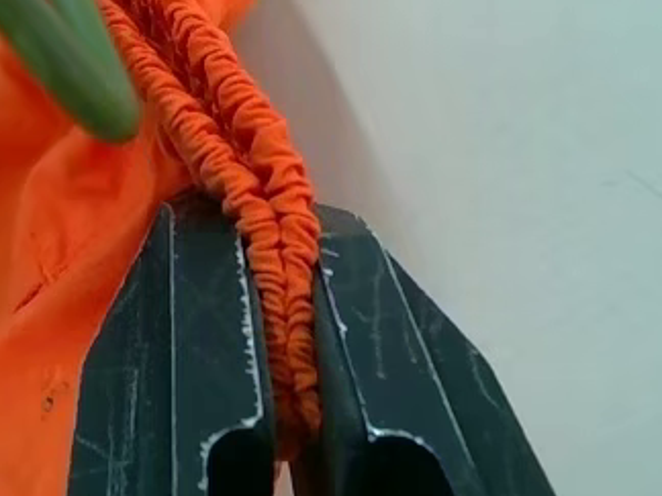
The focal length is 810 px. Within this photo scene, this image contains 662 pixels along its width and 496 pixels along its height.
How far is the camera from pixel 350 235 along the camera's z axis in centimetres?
7.4

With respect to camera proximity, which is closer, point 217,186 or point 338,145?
point 217,186

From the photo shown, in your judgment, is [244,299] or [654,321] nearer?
[244,299]

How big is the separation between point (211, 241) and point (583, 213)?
0.472ft

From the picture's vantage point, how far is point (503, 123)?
21.8cm

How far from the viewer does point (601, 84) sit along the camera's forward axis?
0.729ft

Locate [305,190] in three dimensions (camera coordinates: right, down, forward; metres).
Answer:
(-0.002, -0.005, 0.076)

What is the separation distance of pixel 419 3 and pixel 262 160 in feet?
0.637

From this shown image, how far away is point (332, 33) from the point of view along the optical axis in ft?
0.824

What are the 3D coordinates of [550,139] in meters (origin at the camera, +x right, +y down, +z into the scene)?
(0.054, -0.028, 0.212)

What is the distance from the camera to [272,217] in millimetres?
73

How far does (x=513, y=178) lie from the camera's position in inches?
8.10

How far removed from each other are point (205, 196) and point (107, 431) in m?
0.025

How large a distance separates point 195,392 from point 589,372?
12.9cm

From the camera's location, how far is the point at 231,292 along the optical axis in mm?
66

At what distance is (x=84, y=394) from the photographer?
0.060 metres

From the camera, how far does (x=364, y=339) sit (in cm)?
6.6

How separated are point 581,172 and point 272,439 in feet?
0.527

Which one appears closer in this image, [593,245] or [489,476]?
[489,476]

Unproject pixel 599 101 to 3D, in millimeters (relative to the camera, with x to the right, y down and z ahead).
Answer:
(68, -38, 218)

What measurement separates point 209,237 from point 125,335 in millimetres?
12
